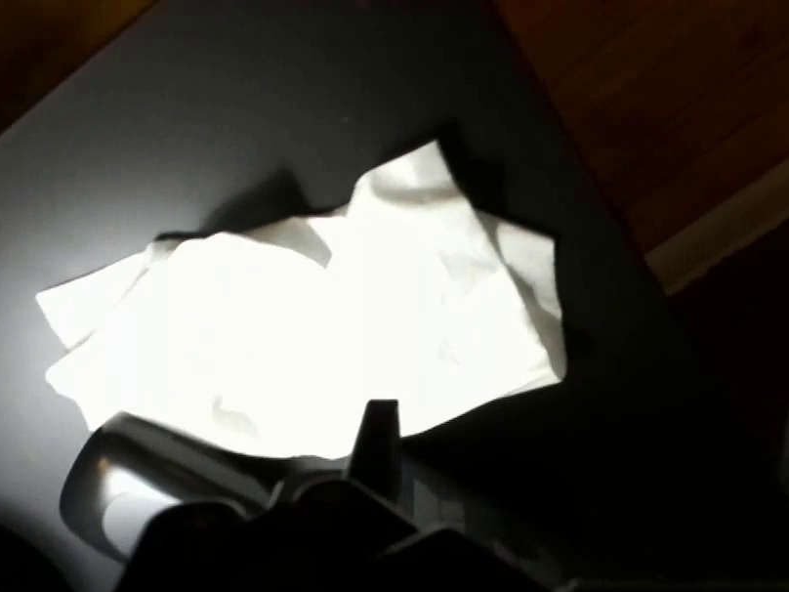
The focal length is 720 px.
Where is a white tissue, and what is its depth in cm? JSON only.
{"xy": [238, 335], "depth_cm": 28.4}
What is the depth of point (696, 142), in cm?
92.4
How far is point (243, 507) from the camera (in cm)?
30.1
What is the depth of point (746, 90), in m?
0.900
